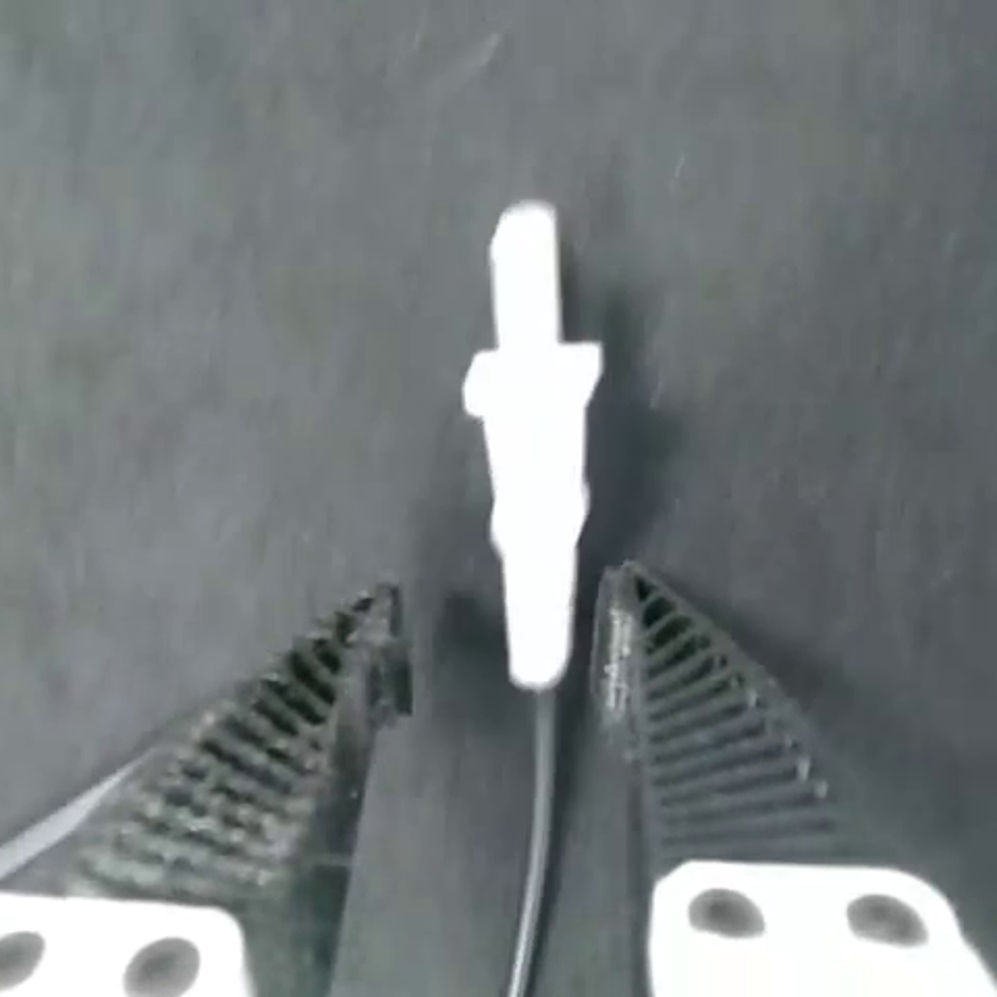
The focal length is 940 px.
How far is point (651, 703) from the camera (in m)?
0.10
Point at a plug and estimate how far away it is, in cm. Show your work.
Position in the image: (530, 416)
Edges: (506, 646), (548, 205)
Size in pixels = √((548 − 506)² + (646 − 205)²) = 443 px
Real size ≈ 5.7 cm
Depth = focal length × real size ÷ size in pixels = 940 × 5.7 ÷ 443 = 12.1 cm
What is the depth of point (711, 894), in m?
0.08
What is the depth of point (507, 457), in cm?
12.0
